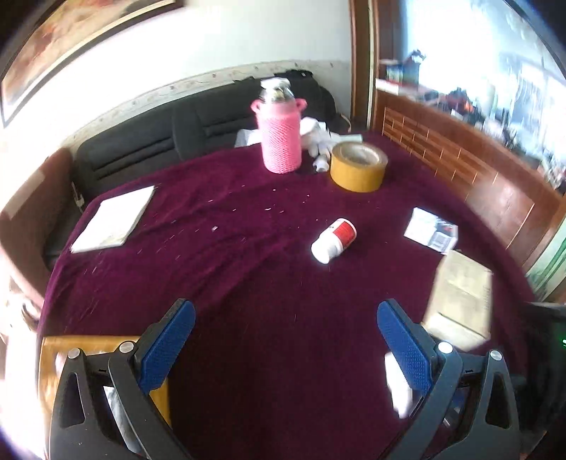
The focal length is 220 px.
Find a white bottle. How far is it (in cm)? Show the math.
Location: (340, 234)
Edges: (324, 230), (342, 251)
Size in the image = sqrt((342 - 324)^2 + (251 - 230)^2) = 28 px
Physical size ≈ 3.3 cm
Distance from the camera = focal length * physical size / size in the image = 220 * 3.3 / 28 = 25.9 cm
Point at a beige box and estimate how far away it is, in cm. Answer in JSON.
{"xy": [458, 310], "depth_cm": 15.6}
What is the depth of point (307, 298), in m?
0.230
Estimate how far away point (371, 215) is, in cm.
31.5
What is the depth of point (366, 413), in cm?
13.9
